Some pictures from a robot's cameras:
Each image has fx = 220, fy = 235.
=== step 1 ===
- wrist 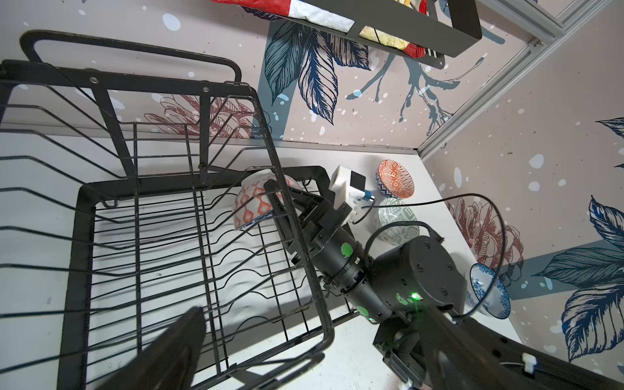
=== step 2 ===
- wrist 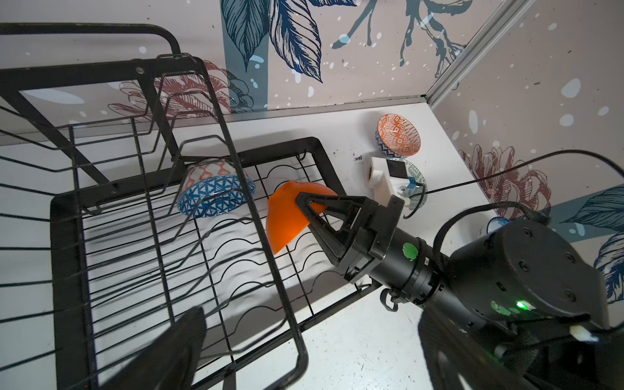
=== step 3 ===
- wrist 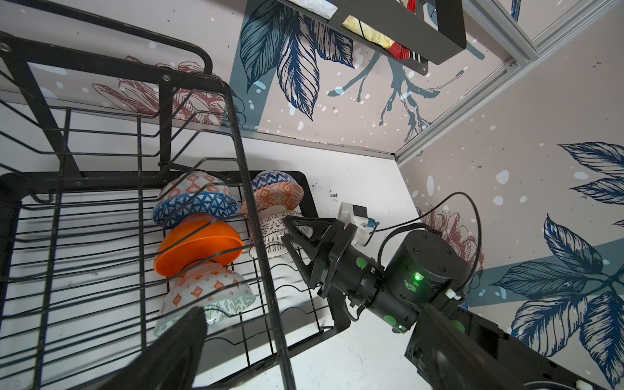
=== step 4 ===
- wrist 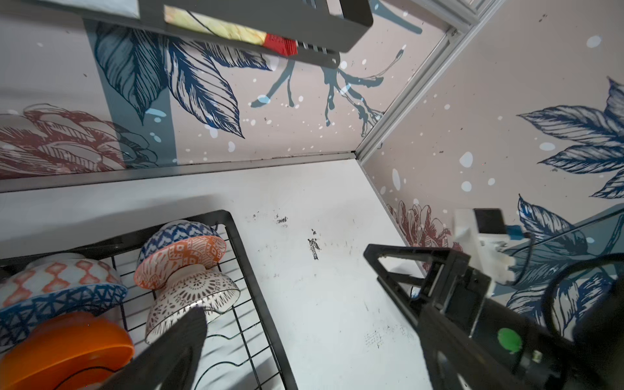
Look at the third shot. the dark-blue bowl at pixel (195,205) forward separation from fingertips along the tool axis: 20.6 cm
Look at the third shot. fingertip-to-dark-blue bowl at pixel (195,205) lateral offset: left: 15.8 cm
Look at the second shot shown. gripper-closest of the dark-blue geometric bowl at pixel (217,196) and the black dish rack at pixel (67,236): the dark-blue geometric bowl
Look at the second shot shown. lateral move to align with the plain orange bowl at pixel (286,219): left: 2.6 cm
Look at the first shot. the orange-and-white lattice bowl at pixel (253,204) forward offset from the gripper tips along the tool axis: 18.2 cm
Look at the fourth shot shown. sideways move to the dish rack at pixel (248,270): left: 9.7 cm
